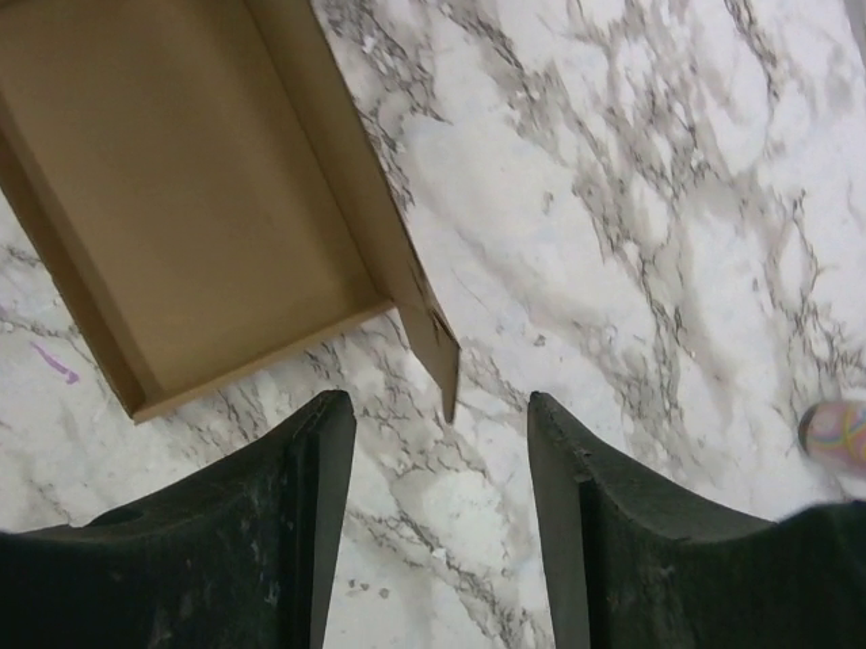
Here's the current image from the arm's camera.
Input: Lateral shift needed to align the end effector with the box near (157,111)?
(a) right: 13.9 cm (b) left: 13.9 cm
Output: b
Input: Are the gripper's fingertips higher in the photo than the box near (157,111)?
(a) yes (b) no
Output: b
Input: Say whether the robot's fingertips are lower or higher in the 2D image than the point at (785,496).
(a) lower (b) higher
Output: b
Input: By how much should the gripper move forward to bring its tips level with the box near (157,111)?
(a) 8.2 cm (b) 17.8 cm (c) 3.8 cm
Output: b
